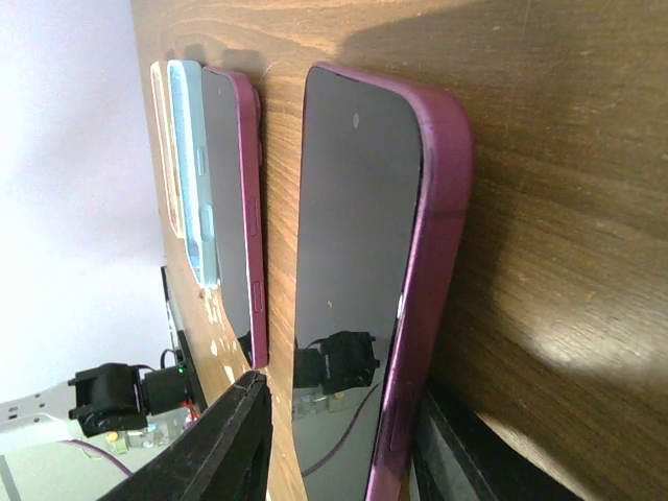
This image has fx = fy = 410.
Need the farther of the surface at column 105, row 422 and the surface at column 470, row 366 from the camera.

The surface at column 105, row 422.

From where the camera sits, does the surface at column 472, row 342 lie nearer than the surface at column 50, row 248? Reply YES or NO.

YES.

I'm wondering how far the surface at column 470, row 366 is from the surface at column 105, row 422.

0.589 m.

Along the viewing direction, how far away is the surface at column 499, row 405?

0.075 m.

